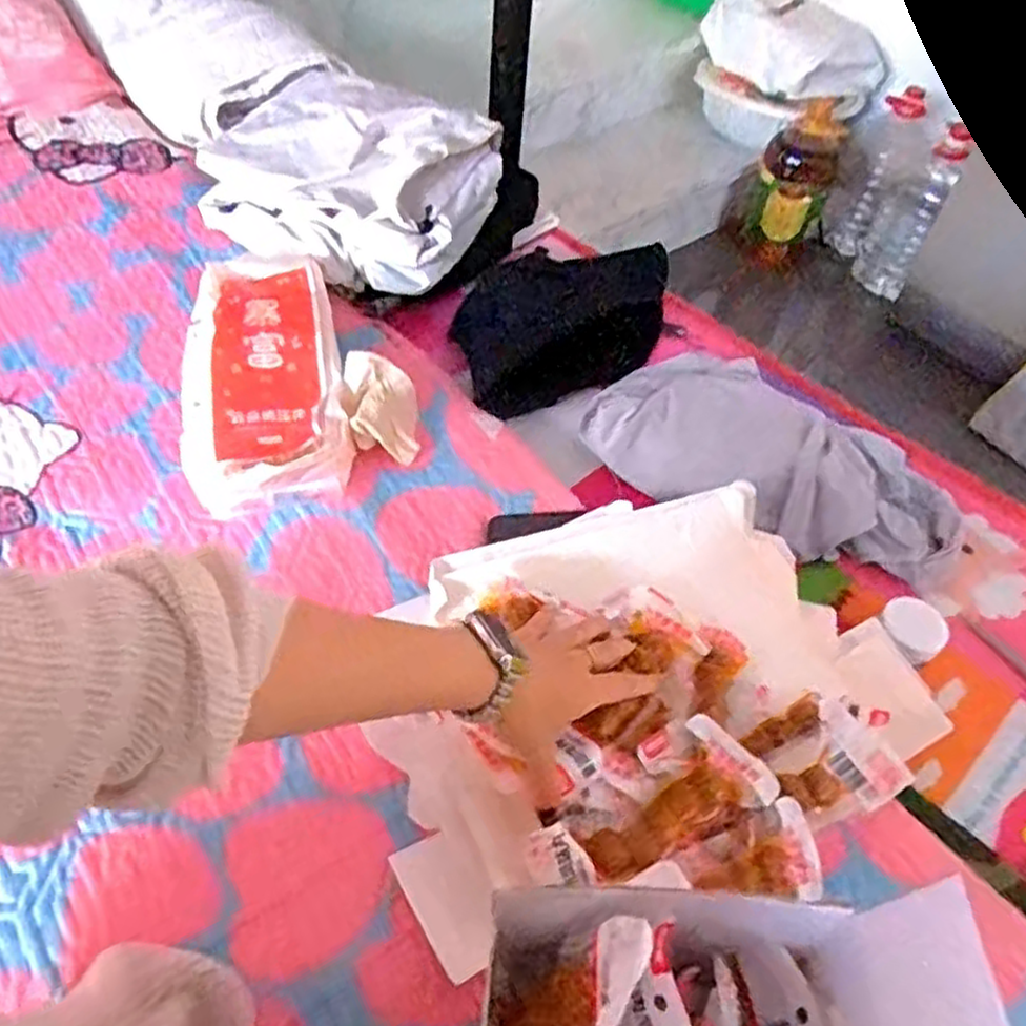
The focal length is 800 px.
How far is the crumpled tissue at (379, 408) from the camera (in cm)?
76.2
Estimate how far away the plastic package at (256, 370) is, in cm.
77.5
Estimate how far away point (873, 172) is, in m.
1.635
